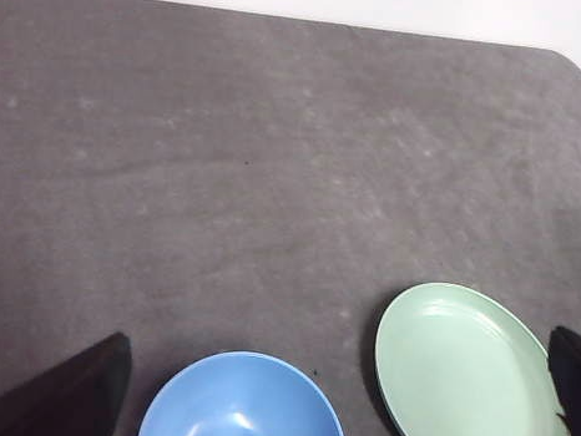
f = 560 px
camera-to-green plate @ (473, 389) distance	51.1 cm.
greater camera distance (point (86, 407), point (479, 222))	Point (479, 222).
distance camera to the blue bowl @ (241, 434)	42.0 cm.
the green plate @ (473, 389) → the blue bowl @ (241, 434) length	22.2 cm.
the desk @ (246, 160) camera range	61.8 cm.
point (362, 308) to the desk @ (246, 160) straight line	20.5 cm.
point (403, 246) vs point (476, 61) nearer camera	Point (403, 246).
